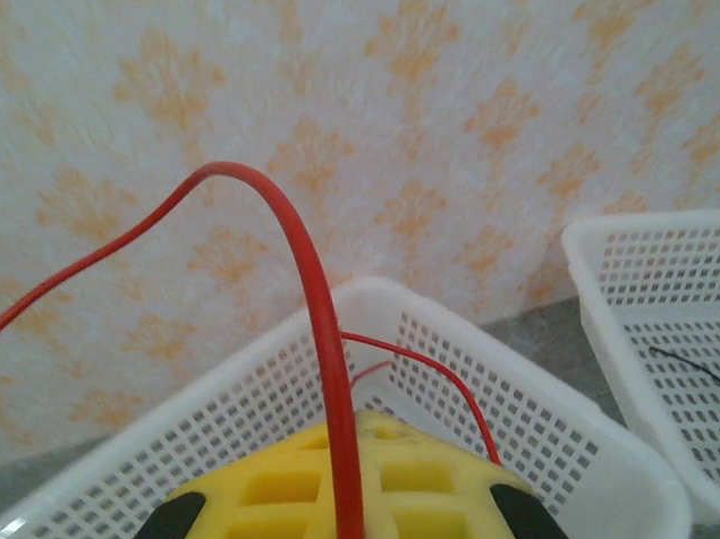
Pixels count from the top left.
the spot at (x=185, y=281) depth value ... 32.8 centimeters
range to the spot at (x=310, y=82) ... 26.6 centimeters
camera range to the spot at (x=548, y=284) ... 46.0 centimeters
